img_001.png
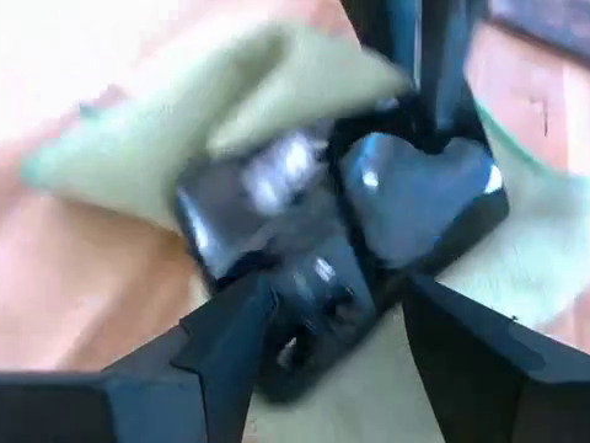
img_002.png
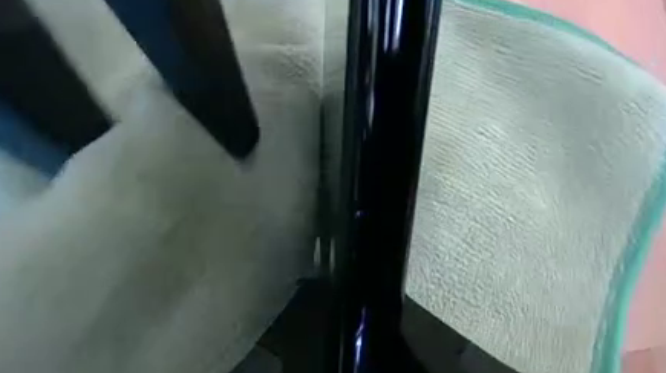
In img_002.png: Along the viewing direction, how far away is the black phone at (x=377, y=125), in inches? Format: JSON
{"result_in": 2.8}
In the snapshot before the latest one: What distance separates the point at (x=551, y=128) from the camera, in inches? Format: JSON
{"result_in": 9.7}
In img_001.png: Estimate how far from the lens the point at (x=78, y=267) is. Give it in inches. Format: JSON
{"result_in": 6.6}
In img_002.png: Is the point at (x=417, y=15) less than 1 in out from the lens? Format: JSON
{"result": false}
